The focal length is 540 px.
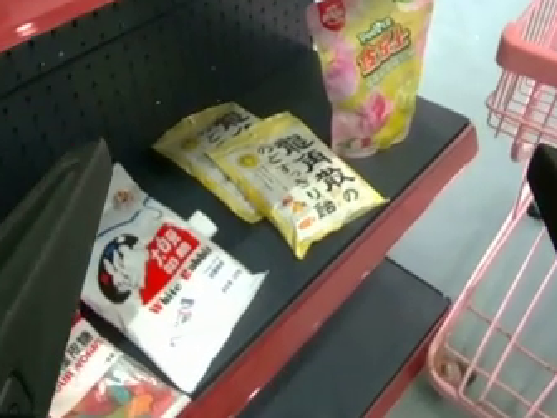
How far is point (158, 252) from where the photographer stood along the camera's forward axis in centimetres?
52.5

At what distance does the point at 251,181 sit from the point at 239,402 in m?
0.231

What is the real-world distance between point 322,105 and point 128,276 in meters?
0.360

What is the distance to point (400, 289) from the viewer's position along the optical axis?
0.969 meters

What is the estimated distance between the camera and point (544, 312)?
100.8cm

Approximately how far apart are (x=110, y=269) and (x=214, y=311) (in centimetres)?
10.4

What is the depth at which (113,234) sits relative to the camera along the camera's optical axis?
533mm

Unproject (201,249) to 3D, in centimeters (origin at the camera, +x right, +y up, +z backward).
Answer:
(-7.6, -4.0, -53.4)

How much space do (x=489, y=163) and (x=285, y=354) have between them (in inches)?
36.72

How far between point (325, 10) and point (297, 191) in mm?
195

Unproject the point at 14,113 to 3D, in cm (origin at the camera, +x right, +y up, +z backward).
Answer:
(-26.0, 9.3, -53.0)

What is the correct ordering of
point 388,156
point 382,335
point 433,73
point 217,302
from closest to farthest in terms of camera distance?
point 217,302
point 388,156
point 382,335
point 433,73

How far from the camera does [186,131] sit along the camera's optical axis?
68.7 centimetres

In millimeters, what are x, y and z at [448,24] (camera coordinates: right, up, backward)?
(555, 604, -1754)

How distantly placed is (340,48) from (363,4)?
0.059 metres

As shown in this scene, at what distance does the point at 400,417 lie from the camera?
90.8cm

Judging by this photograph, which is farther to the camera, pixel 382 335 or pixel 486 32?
pixel 486 32

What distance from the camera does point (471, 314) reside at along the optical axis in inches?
39.39

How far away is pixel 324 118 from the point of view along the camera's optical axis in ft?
2.331

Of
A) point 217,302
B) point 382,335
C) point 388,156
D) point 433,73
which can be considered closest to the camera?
point 217,302

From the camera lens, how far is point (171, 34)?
623mm

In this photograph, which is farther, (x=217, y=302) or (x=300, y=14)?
(x=300, y=14)

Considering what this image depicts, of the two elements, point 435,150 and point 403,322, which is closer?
point 435,150
